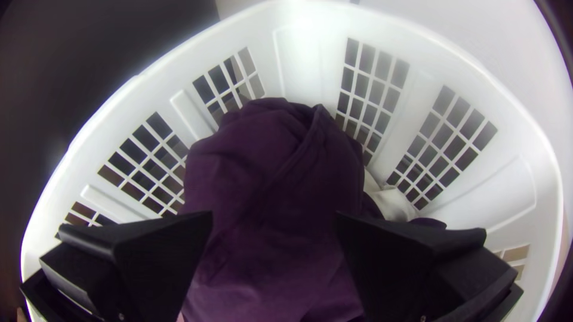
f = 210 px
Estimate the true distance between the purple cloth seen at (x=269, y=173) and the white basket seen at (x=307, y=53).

188 millimeters

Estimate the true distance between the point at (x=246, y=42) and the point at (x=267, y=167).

169 millimeters

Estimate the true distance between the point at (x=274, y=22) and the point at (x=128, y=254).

287 millimeters

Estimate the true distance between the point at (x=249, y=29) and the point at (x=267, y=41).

33 millimeters

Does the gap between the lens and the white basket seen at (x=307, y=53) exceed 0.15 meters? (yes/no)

yes

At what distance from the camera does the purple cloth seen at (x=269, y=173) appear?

169 millimeters

